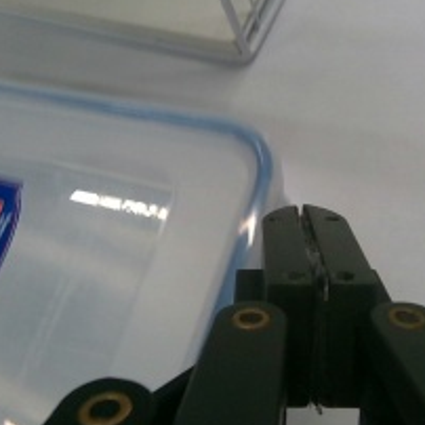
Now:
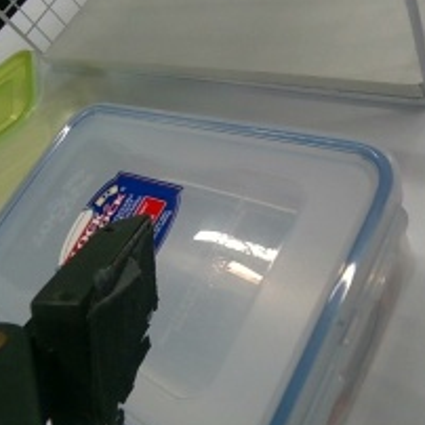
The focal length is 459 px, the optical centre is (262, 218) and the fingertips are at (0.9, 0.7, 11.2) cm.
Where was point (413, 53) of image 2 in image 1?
[221, 9]
